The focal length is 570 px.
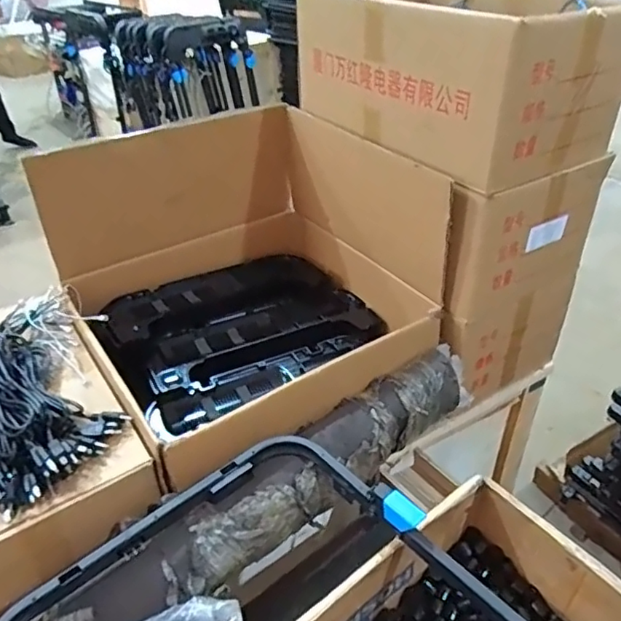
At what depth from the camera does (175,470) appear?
2.752ft

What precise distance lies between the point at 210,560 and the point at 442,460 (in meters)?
0.722

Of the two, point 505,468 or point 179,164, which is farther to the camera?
point 505,468

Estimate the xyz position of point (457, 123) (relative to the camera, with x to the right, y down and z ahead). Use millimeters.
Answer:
(233, -297, 889)

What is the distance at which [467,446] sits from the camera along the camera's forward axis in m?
1.361

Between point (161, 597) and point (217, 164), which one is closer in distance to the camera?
point (161, 597)

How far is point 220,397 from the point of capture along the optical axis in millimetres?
1095

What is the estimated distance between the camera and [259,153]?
4.199 ft

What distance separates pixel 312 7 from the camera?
3.555ft

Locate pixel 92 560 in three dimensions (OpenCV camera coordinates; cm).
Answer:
(-27.7, 31.7, 72.7)

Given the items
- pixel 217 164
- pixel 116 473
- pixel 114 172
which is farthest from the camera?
pixel 217 164

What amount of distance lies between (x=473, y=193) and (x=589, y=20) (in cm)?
29.1

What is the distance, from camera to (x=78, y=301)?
1.225m

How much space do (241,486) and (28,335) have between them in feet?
1.683

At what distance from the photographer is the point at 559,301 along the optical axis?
3.960 ft

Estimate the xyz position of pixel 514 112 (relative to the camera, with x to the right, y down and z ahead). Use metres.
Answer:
(0.308, -0.299, 0.843)

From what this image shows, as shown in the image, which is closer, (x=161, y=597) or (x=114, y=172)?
(x=161, y=597)

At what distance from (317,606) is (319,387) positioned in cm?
35.1

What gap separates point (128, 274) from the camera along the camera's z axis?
1.282 m

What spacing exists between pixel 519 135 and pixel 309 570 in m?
0.790

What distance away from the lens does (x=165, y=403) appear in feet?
3.457

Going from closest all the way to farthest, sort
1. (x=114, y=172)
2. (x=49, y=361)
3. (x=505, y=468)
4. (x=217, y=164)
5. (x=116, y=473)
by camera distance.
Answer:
(x=116, y=473) < (x=49, y=361) < (x=114, y=172) < (x=217, y=164) < (x=505, y=468)

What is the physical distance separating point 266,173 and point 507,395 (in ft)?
2.498
